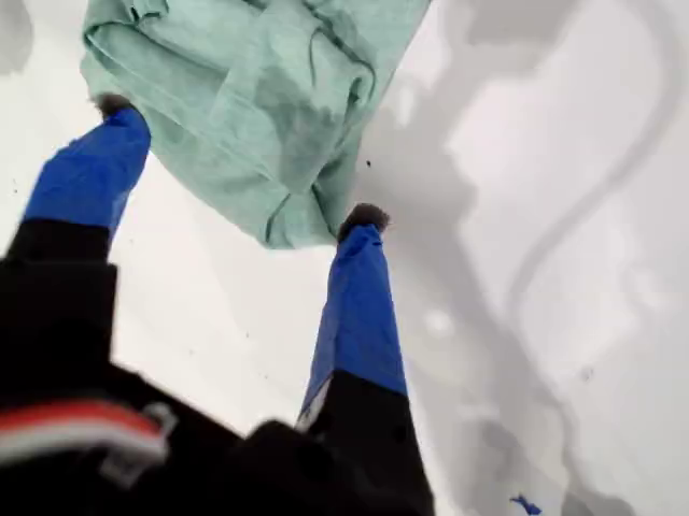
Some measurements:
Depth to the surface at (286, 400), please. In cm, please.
Depth: 31.3 cm.
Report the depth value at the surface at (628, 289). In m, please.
About 0.218 m from the camera.
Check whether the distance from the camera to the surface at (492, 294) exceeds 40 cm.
no
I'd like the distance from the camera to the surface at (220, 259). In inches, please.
Looks like 11.9 in.
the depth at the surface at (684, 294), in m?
The camera is 0.211 m from the surface at (684, 294).
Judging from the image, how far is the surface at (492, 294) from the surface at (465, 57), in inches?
Looks like 4.1 in.
